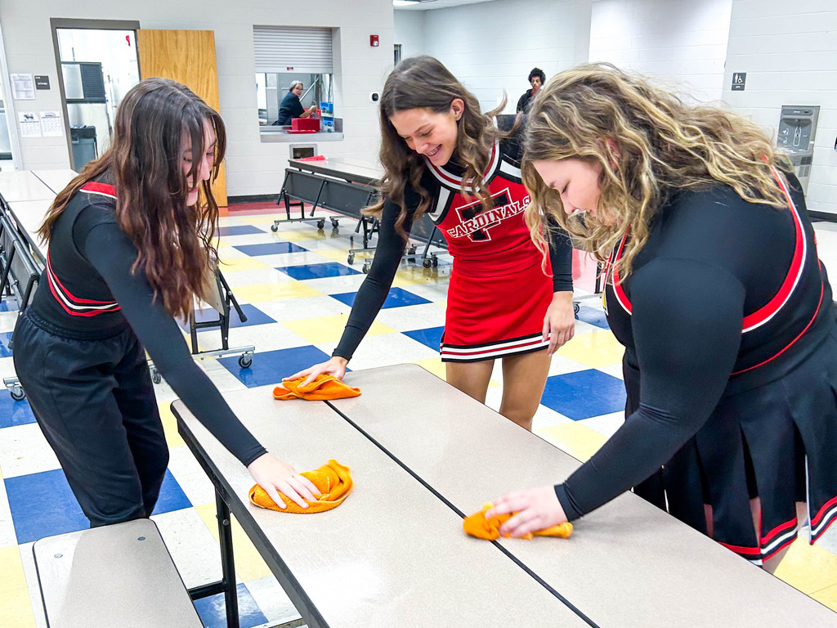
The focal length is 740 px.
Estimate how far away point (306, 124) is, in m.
9.602
